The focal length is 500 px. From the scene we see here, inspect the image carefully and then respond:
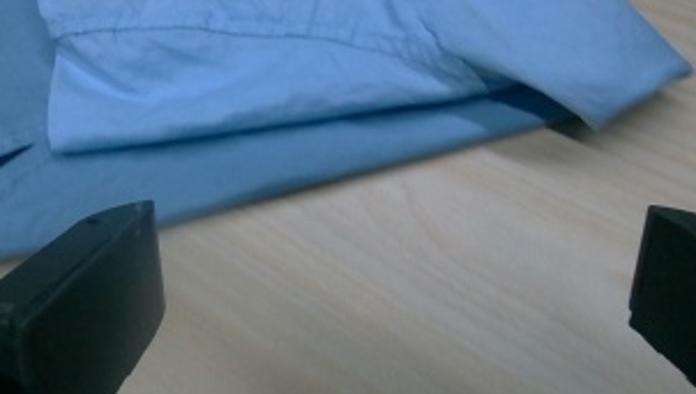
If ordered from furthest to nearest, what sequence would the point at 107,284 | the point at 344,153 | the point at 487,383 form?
the point at 344,153, the point at 487,383, the point at 107,284

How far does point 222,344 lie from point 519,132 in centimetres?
11.5

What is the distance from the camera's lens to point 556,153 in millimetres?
164

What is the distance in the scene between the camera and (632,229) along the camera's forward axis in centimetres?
15.0

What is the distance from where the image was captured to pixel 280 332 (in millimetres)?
136

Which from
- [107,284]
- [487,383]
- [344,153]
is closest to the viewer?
[107,284]

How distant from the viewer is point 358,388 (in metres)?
0.128

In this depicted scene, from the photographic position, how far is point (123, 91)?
0.578 feet

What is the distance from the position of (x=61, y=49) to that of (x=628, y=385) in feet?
0.696

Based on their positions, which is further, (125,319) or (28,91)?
(28,91)

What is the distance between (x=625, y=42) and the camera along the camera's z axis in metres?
0.171

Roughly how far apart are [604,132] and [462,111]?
48 millimetres

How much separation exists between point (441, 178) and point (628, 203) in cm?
5.8

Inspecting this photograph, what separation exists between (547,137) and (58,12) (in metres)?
0.183

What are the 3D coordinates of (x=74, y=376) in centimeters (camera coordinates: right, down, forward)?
(-3.5, 2.3, 6.4)

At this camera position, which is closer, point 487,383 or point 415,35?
point 487,383

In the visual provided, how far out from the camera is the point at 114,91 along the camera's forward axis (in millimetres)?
176

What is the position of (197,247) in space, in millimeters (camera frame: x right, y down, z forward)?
(-44, 15, 148)

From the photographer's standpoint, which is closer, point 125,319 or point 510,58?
point 125,319

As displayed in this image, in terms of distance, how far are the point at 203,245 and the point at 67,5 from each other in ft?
0.375

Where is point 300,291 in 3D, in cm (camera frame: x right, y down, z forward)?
(-1.3, 2.6, 14.1)

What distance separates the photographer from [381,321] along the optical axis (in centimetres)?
13.7

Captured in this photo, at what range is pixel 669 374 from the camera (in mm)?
129
